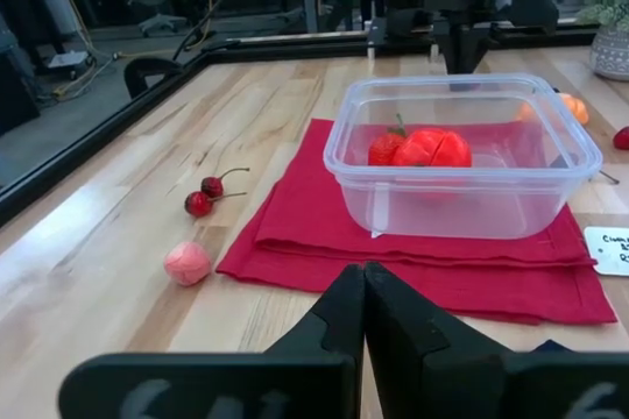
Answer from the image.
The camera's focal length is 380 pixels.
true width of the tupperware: 6.9 inches.
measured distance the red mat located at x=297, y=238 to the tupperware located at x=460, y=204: 4.8 inches.
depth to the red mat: 11.5 inches.
